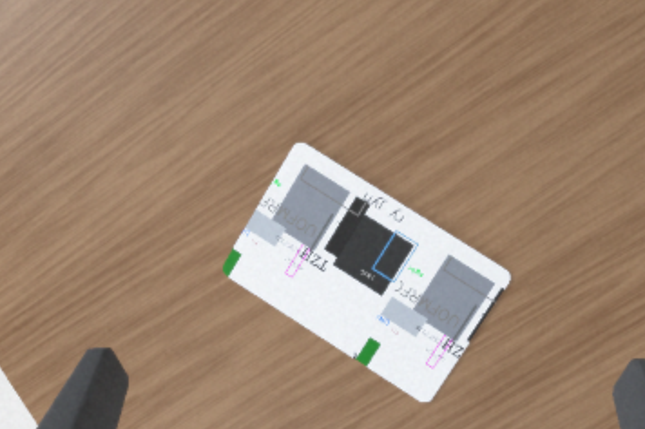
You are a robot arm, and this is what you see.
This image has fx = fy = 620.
Question: Lateral offset direction of point 229,203 relative to the TCP: left or right? Answer in a sentence.
Answer: With respect to the fingers, point 229,203 is located on the left.

Question: Is the card inside 6 inches of the manipulator's finger tips? Return a boolean.
Answer: true

Question: depth of point 229,203
(Unit: inches) Tell me briefly.
Answer: The scene depth at point 229,203 is 8.6 inches.

